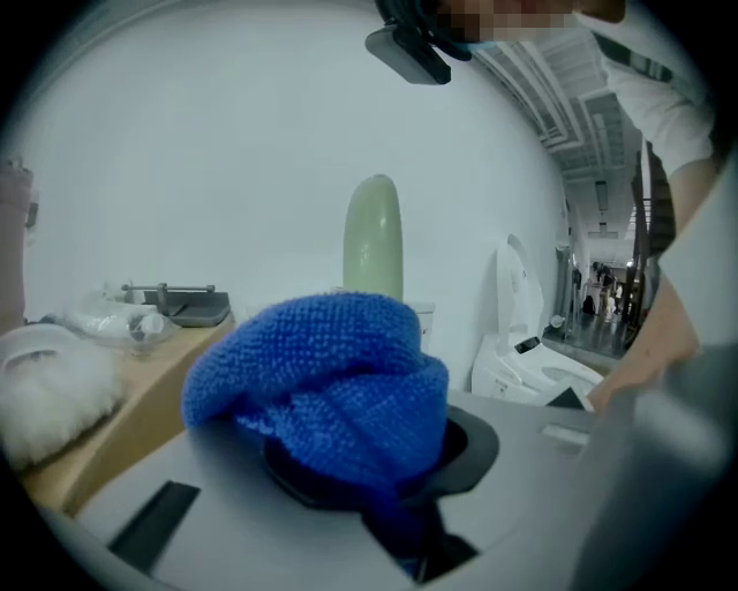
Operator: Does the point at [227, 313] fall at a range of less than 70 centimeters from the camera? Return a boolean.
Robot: True
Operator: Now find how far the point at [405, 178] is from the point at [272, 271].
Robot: Approx. 51.7 centimeters
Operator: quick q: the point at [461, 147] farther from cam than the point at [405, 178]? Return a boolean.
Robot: True
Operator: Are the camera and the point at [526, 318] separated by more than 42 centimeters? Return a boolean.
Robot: True
